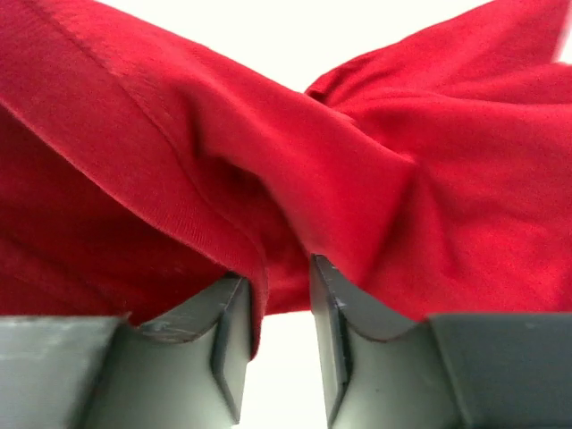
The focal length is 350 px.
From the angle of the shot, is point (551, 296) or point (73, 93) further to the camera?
point (551, 296)

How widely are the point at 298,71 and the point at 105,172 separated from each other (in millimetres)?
338

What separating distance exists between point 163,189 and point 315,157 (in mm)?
63

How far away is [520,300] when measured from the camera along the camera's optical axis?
0.558 ft

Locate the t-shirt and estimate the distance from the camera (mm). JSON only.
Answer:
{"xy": [357, 179], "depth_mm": 157}

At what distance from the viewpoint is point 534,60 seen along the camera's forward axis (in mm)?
206

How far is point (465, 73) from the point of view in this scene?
21.5 centimetres

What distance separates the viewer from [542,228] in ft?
0.572

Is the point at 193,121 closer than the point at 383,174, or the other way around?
the point at 193,121

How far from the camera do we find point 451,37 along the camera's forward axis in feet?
0.774

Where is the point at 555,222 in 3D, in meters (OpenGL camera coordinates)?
(0.136, -0.004, -0.173)

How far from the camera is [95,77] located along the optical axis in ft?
0.292

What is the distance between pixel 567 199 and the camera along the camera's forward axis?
172 millimetres

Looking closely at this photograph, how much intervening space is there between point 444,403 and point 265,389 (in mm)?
274

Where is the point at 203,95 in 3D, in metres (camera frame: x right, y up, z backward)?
(-0.024, 0.035, -0.104)

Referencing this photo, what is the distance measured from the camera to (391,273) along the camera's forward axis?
18.4 centimetres

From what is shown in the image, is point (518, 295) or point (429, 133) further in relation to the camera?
point (429, 133)

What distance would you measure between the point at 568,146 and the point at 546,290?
0.071m
